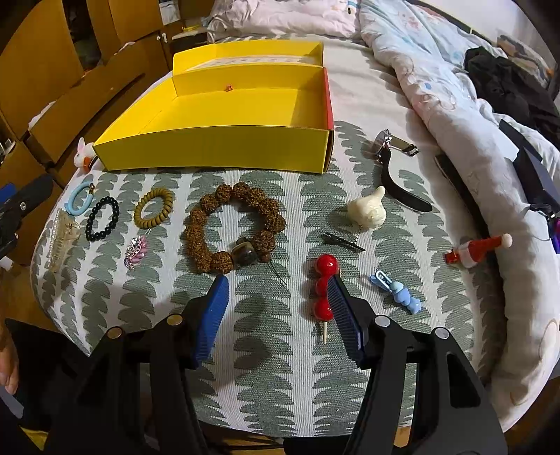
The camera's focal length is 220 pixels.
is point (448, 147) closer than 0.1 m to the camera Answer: nope
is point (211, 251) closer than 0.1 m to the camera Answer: nope
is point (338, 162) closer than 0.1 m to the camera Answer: nope
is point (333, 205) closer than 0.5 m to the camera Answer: yep
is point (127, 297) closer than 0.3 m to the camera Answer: yep
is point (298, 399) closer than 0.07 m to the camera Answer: nope
